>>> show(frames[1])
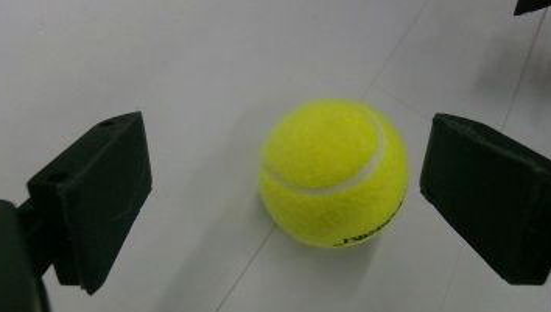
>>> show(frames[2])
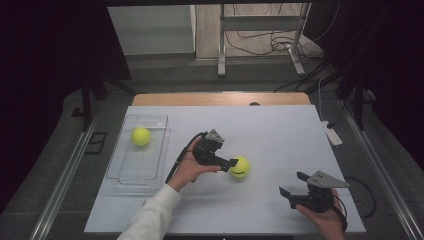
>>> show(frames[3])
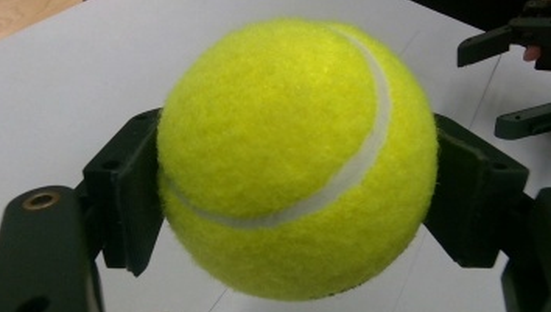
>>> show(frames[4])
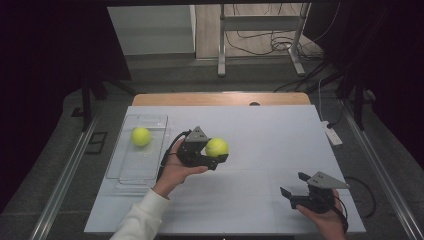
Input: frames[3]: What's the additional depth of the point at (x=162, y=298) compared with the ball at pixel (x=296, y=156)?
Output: About 13.0 centimetres further away.
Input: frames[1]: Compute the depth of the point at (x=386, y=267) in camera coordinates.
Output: That's 17.5 centimetres.
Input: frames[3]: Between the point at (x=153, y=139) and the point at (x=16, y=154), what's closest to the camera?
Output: The point at (x=153, y=139) is closer.
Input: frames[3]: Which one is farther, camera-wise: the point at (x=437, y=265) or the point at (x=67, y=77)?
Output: The point at (x=67, y=77).
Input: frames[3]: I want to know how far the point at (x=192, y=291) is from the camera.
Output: The point at (x=192, y=291) sits about 19.9 centimetres away.
